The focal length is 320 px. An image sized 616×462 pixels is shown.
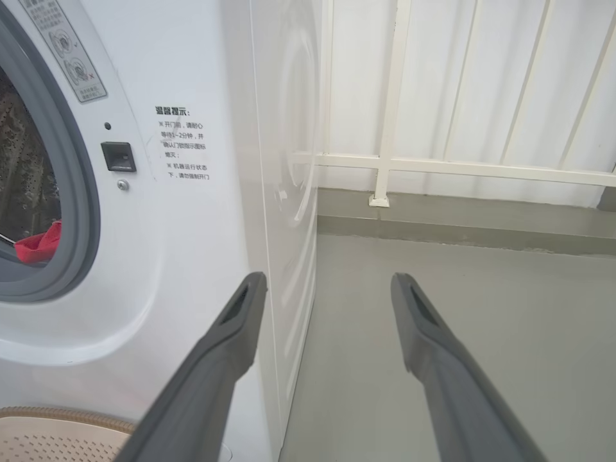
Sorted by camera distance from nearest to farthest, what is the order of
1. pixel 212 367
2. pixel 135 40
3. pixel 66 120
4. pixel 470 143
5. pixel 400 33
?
1. pixel 212 367
2. pixel 135 40
3. pixel 66 120
4. pixel 400 33
5. pixel 470 143

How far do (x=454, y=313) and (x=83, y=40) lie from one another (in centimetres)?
77.5

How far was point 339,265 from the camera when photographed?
87.3 centimetres

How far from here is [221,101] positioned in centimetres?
18.3

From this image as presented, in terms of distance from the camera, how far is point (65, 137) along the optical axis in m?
0.228

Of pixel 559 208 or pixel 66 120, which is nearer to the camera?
pixel 66 120

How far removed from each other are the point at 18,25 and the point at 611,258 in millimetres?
1322

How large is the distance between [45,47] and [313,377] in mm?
570

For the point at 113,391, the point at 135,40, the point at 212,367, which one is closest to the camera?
the point at 212,367

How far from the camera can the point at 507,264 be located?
2.888ft

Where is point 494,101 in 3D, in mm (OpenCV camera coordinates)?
(563, -390, 917)

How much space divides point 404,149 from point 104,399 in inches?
38.24

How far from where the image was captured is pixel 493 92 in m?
0.907

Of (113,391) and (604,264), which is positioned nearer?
(113,391)

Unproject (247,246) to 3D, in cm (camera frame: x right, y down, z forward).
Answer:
(-4.5, 1.1, 23.5)

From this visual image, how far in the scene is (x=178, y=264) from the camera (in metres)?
0.247

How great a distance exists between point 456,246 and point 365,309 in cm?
43.2

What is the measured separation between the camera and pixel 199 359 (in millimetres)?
65

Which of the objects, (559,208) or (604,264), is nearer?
(604,264)

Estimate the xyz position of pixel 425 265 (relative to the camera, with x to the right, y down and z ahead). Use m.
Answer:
(0.331, 0.098, 0.876)

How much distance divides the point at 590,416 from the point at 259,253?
637 mm

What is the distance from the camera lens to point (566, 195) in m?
1.076

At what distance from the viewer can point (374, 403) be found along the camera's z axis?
53.0cm
